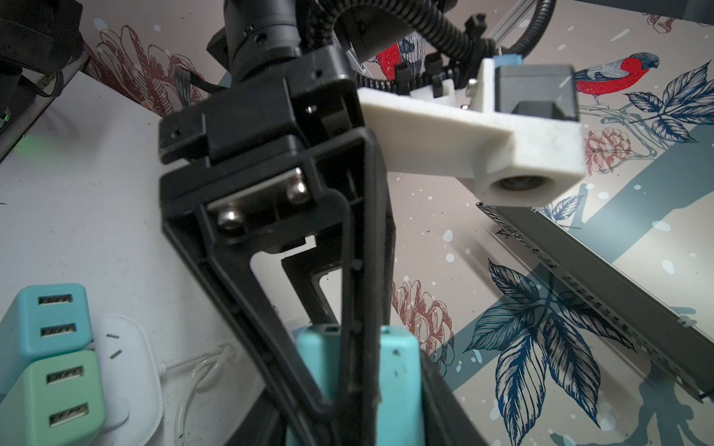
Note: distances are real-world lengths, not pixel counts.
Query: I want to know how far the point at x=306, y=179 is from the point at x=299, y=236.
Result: Approximately 17 mm.
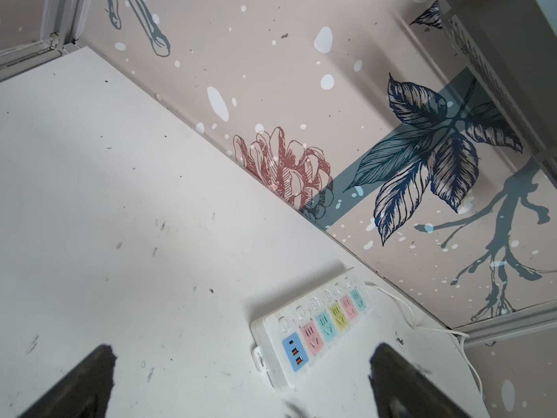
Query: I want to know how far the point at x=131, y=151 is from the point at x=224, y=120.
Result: Approximately 208 mm.
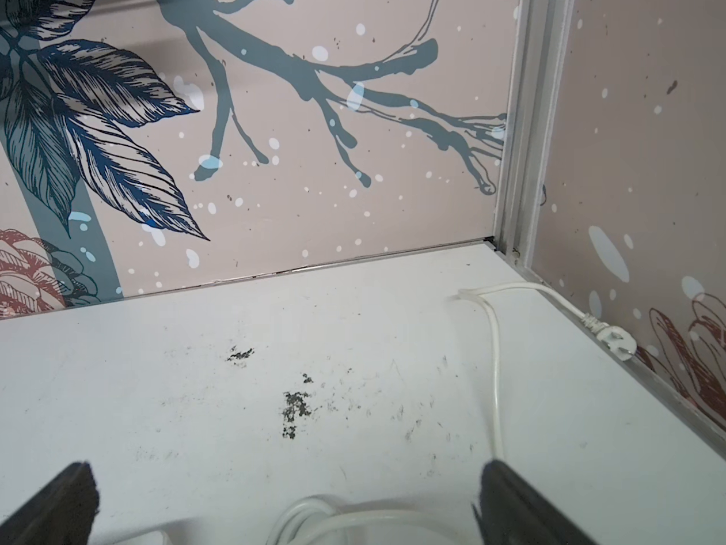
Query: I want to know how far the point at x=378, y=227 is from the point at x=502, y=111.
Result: Approximately 208 mm.
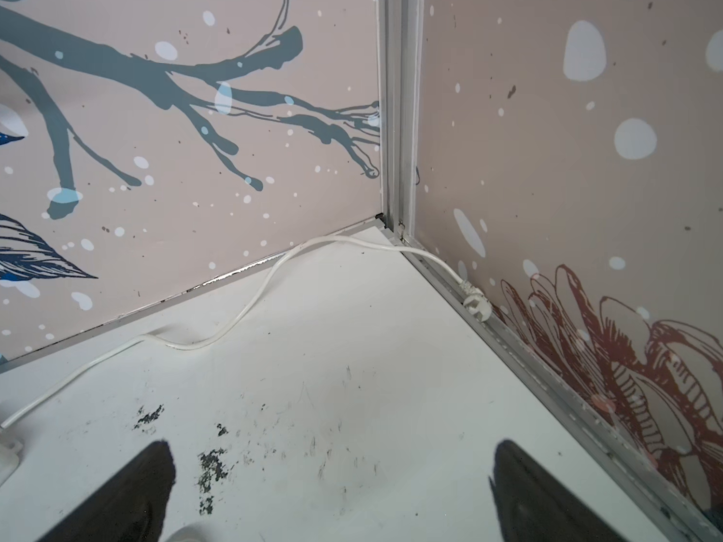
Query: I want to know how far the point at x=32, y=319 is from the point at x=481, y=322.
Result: Approximately 561 mm.
